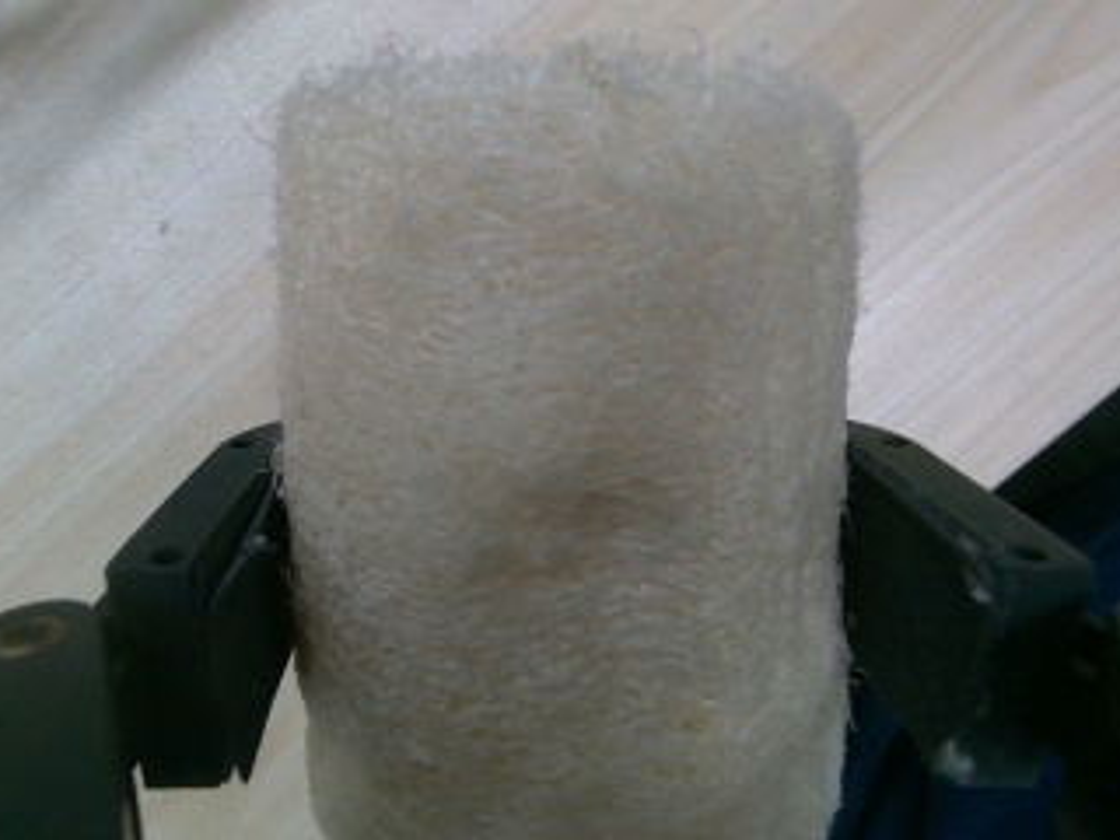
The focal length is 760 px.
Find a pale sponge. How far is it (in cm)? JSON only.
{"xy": [565, 232], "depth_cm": 6.1}
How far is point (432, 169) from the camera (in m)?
0.06
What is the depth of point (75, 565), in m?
0.15
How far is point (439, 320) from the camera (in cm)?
6.4
